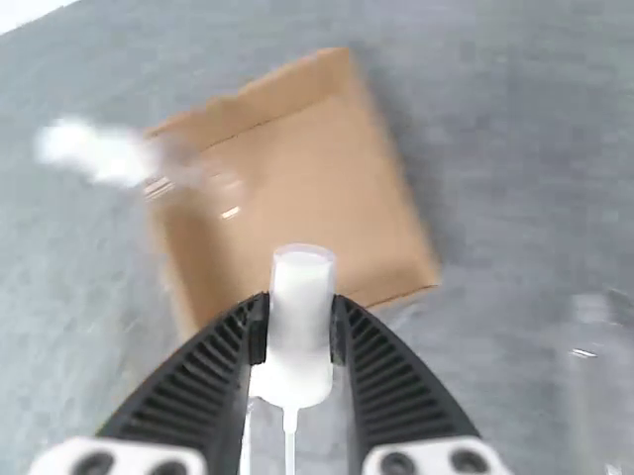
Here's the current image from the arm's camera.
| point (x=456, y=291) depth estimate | 0.321 meters |
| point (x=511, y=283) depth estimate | 0.313 meters |
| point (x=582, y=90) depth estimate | 0.327 meters |
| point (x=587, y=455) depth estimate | 0.289 meters |
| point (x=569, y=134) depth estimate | 0.323 meters |
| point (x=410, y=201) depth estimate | 0.345 meters |
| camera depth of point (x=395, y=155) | 0.353 meters |
